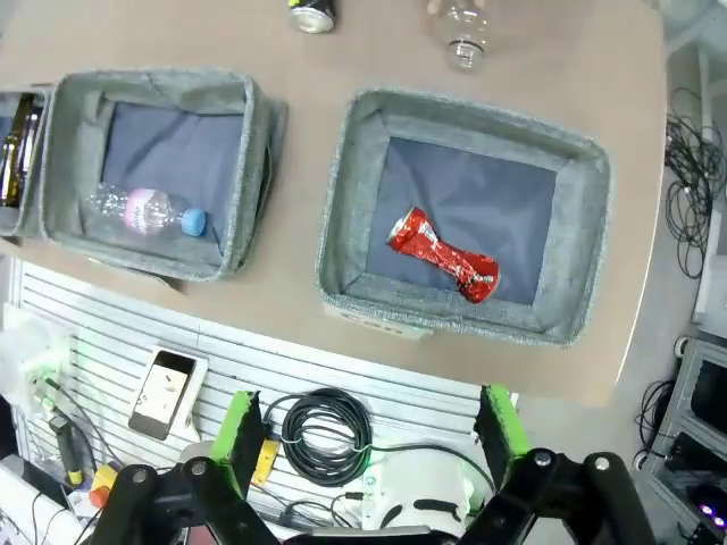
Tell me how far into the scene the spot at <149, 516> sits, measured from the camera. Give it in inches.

3.1 inches, roughly.

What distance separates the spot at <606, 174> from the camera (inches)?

The depth is 14.7 inches.

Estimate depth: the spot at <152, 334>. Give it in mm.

It's about 645 millimetres away.

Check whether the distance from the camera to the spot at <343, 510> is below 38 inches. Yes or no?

Yes

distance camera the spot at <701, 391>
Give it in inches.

I'd estimate 43.9 inches.

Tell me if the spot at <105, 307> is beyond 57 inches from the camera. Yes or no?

No

